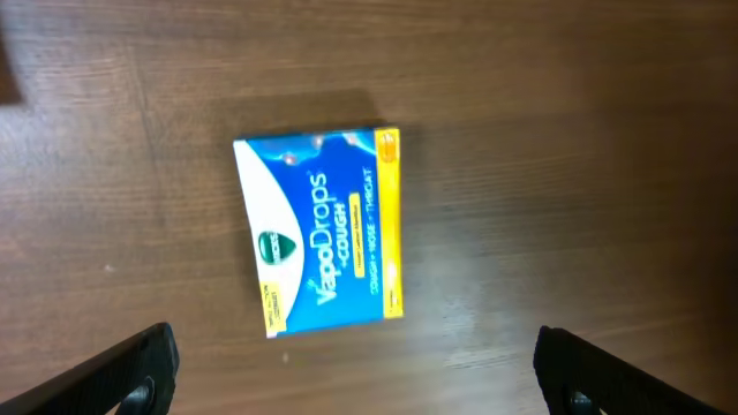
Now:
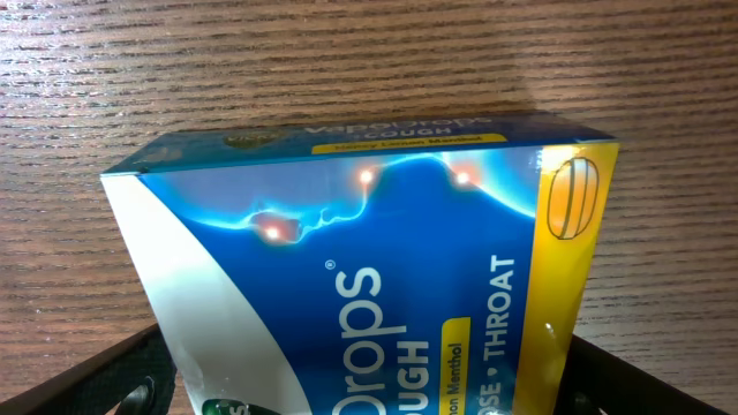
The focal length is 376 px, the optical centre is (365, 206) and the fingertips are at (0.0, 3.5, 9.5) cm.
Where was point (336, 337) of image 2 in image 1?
[311, 202]
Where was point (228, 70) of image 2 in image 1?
[265, 110]
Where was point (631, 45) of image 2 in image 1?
[415, 97]
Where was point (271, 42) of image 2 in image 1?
[281, 100]
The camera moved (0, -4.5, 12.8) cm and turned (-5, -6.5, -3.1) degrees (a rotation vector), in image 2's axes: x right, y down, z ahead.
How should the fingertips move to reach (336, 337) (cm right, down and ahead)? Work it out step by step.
Same point in image 1: (311, 202)
Lens distortion: small
With the camera's turn undone = (311, 202) rotated by (5, 6.5, 3.1) degrees = (355, 167)
Parallax in y = 167 - 337 = -170 px
Pixels from centre = 167 - 206 = -39 px
Depth = (focal length * move down - pixels from centre * move ahead) / parallax = (376 * (-4.5) - (-39) * 12.8) / (-170) = (-1692 - (-499.2)) / (-170) = -1192.8 / (-170) = 7.0 cm
Right of the camera = (x - centre x) * depth / focal length = (336 - 365) * 7.0 / 376 = -0.5 cm
Down from the camera = (y - centre y) * depth / focal length = (337 - 206) * 7.0 / 376 = 2.4 cm
Offset = (right, down, depth) - fingertips = (-0.5, 2.4, 7.0) - (0.0, 3.5, 9.5) = (-0.5, -1.1, -2.5) cm
Is that point where the fingertips would close? no
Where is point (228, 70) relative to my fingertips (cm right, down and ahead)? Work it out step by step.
Same point in image 1: (265, 110)
Lens distortion: small
With the camera's turn undone = (265, 110) rotated by (5, 6.5, 3.1) degrees = (314, 73)
Parallax in x = 314 - 228 = 86 px
Pixels from centre = 314 - 365 = -51 px
Depth = (focal length * move right - pixels from centre * move ahead) / parallax = (376 * 0 - (-51) * 12.8) / 86 = (0 - (-652.8)) / 86 = 652.8 / 86 = 7.6 cm
Right of the camera = (x - centre x) * depth / focal length = (228 - 365) * 7.6 / 376 = -2.8 cm
Down from the camera = (y - centre y) * depth / focal length = (70 - 206) * 7.6 / 376 = -2.7 cm
Offset = (right, down, depth) - fingertips = (-2.8, -2.7, 7.6) - (0.0, 3.5, 9.5) = (-2.8, -6.2, -1.9) cm
Is that point where the fingertips would close? no
